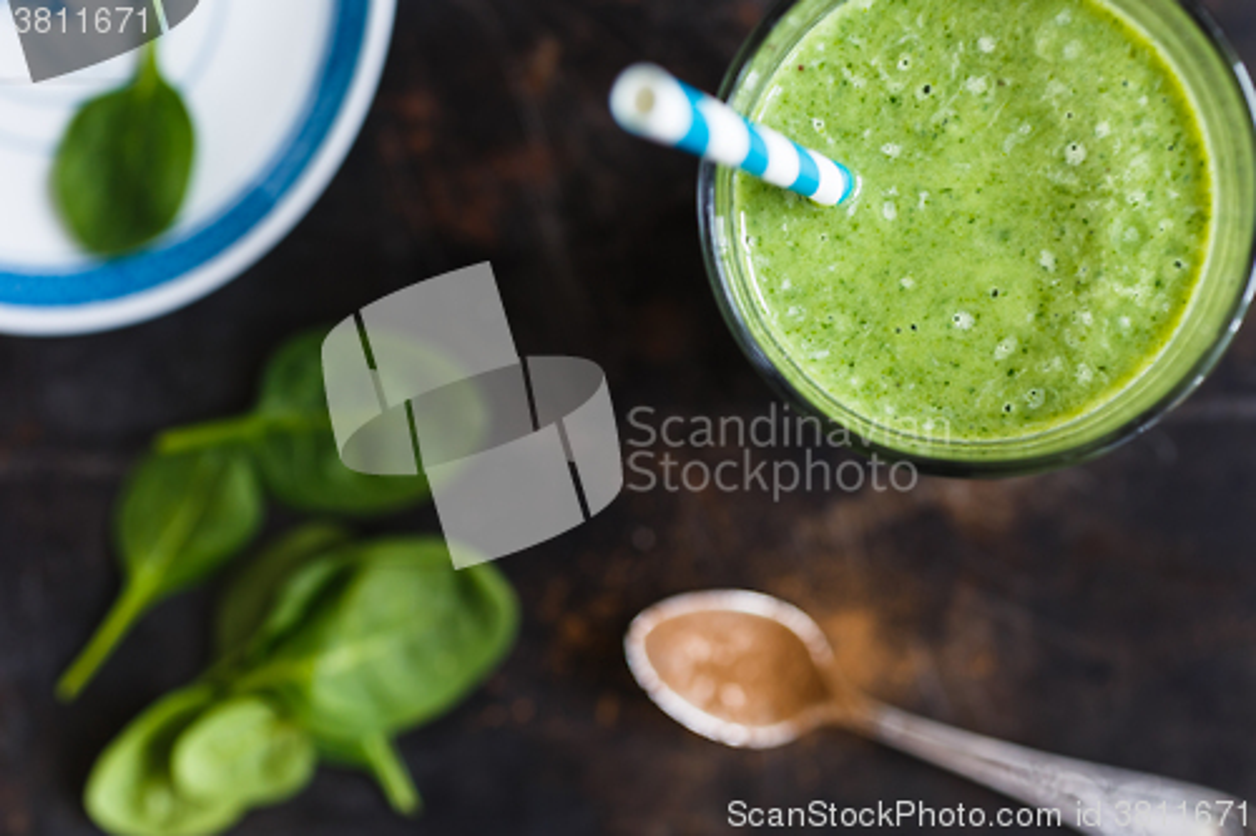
**Question:** What's the extra depth of pixel (325, 500) beyond pixel (1119, 136) (m)?
**Answer:** 0.05 meters

**Question:** What's the extra depth of pixel (1021, 636) beyond the blue and white striped straw at (722, 134) (m)?
**Answer:** 0.11 meters

**Question:** What's the extra depth of the fresh spinach leaf at (302, 443) beyond pixel (1111, 222) (m)?
**Answer:** 0.06 meters

**Question:** Using depth, how far is the blue and white striped straw at (722, 134) from pixel (1111, 222) (m)?
**Answer:** 0.09 meters

